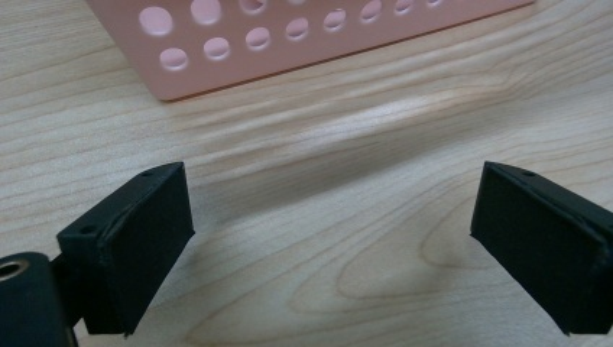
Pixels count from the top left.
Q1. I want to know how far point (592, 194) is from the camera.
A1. 0.113 m

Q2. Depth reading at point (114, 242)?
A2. 0.061 m

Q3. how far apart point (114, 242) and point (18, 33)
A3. 0.145 m

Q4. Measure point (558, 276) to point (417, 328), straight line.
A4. 0.042 m

